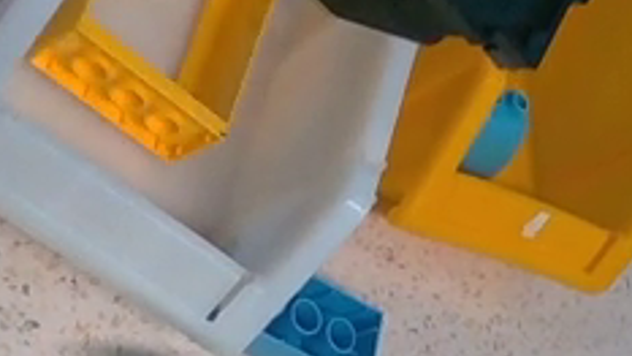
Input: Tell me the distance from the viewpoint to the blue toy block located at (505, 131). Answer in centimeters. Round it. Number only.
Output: 45
